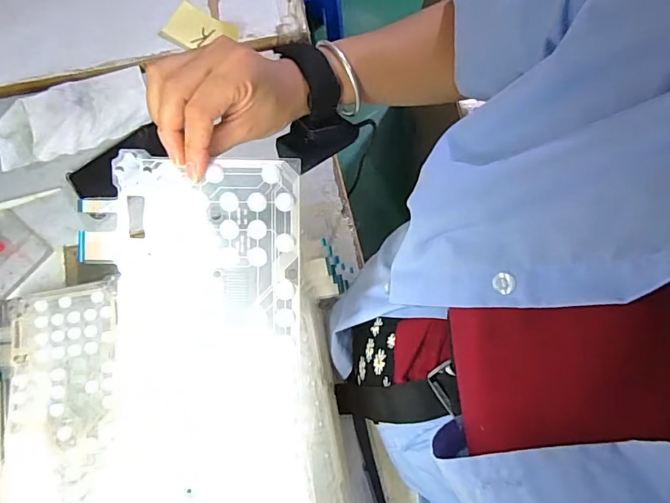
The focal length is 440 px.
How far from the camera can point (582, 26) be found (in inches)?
7.51

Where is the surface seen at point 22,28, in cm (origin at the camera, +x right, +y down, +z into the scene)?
(-48.2, -34.4, 65.1)

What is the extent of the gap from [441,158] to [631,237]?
0.12 m

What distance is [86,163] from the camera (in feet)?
1.91

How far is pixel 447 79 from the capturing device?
0.37 m

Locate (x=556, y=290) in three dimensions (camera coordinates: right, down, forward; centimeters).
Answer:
(10.3, 1.8, 21.0)

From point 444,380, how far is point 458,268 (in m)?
0.12

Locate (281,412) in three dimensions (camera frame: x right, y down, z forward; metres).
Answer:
(-0.051, 0.151, 0.409)

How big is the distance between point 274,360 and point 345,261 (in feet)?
0.55

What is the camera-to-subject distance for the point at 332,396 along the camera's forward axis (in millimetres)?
437

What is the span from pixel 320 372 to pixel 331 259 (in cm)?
12.0

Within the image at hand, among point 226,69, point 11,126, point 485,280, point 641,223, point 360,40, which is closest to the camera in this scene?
point 641,223

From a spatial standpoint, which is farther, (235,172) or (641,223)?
(235,172)

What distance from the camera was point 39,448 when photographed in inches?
17.72

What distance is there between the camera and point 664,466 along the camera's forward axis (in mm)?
179

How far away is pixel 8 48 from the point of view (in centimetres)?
64.5

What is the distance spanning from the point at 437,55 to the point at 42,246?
0.52 m

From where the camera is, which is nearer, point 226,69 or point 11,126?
point 226,69

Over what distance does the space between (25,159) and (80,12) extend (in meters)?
0.26

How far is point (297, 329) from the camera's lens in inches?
17.70

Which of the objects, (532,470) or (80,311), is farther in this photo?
(80,311)

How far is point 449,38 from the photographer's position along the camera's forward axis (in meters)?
0.36

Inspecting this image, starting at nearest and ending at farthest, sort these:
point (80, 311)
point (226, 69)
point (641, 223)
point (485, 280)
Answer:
1. point (641, 223)
2. point (485, 280)
3. point (226, 69)
4. point (80, 311)
